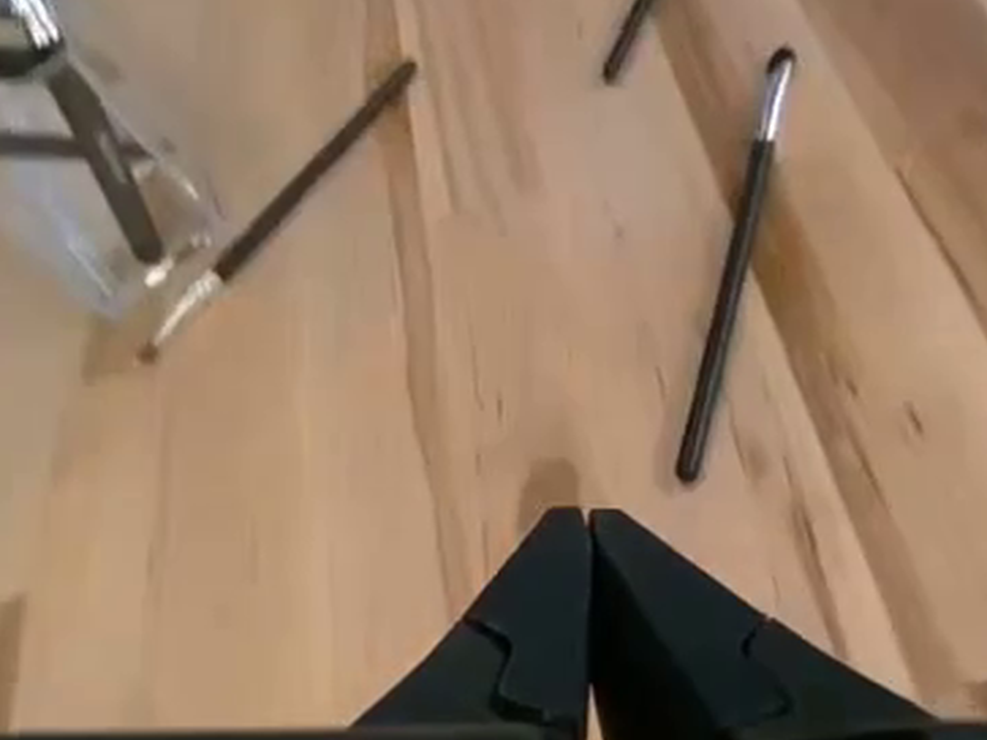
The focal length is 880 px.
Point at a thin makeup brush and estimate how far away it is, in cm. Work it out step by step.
Pixel: (205, 289)
Edge pixels: (140, 358), (416, 65)
Size in pixels = √((416 - 140)² + (358 - 65)²) = 403 px
Physical size ≈ 14.1 cm
Depth = focal length · physical size / size in pixels = 880 · 14.1 / 403 = 30.8 cm
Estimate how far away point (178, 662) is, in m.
0.22
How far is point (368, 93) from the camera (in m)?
0.32
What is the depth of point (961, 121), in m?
0.24
